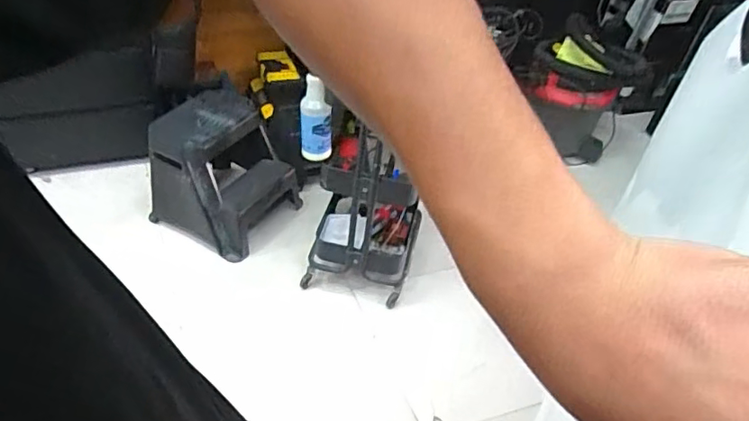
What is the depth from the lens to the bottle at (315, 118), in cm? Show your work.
Edges: (315, 75), (315, 162)
Real span parallel to the image plane ≈ 24.9 cm
Span in the image = 162 − 75 = 87 px
Focal length ≈ 550 px
Depth = focal length × real span / span in the image = 550 × 24.9 / 87 = 157.4 cm
